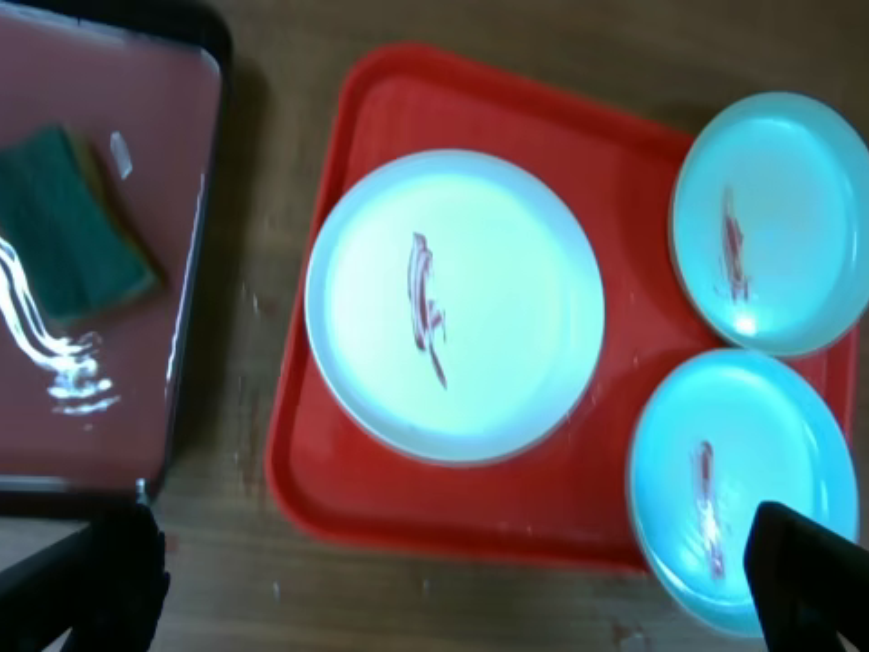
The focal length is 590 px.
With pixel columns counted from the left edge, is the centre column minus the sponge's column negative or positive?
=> positive
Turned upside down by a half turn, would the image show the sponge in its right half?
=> yes
